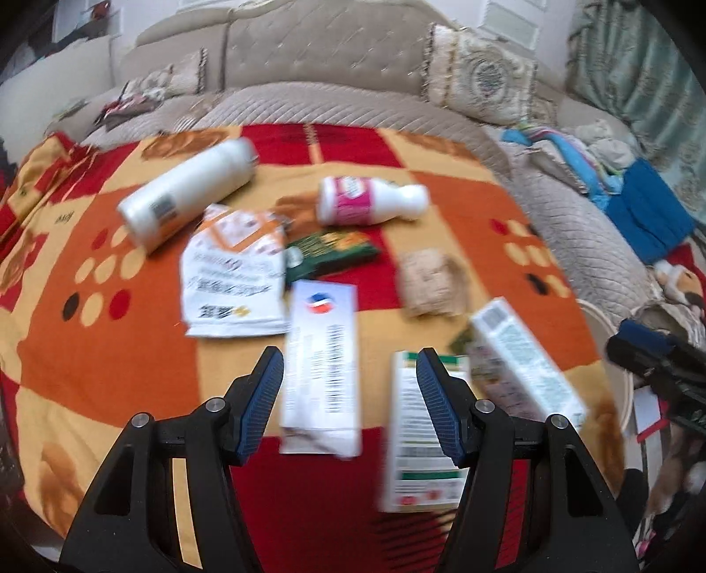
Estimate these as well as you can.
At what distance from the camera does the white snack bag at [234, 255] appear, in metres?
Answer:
approximately 0.200 m
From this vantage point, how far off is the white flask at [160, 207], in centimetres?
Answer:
approximately 19.9 cm
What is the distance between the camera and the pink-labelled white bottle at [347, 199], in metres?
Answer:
approximately 0.240 m
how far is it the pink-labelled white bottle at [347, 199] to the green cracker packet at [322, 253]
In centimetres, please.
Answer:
approximately 5.8 cm
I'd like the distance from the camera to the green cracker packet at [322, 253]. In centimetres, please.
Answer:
approximately 22.3 cm
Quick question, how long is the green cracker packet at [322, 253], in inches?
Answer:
approximately 3.0 in
